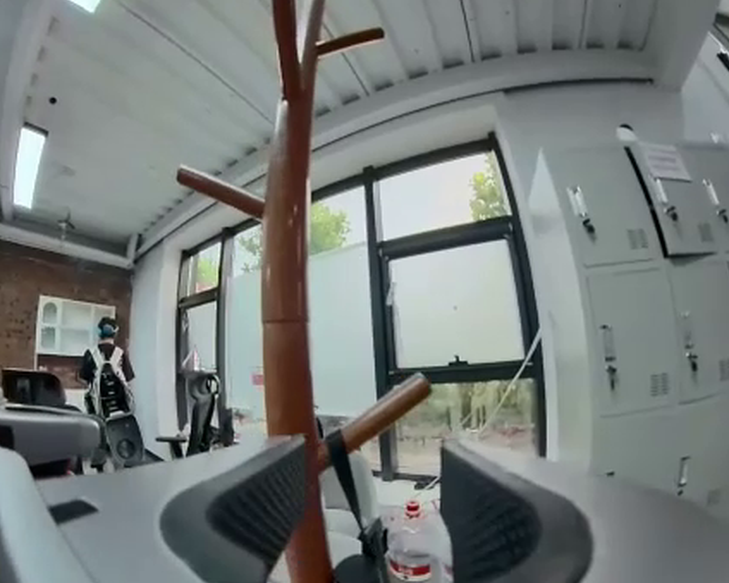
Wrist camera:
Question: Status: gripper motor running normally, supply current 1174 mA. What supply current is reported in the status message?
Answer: 1174 mA

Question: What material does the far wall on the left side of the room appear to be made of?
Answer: It appears to be made of brick.

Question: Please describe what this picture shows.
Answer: The picture shows an indoor room seen from a gripper-mounted camera, with a brown coat stand in front of large dark-framed windows, grey lockers on the right, and a person standing in the background on the left.

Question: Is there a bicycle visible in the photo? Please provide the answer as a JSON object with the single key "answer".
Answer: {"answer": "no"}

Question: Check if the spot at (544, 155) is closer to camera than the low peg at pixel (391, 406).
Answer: No

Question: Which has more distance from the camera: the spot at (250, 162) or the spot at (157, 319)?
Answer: The spot at (157, 319)

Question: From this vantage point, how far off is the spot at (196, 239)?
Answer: 2.81 m

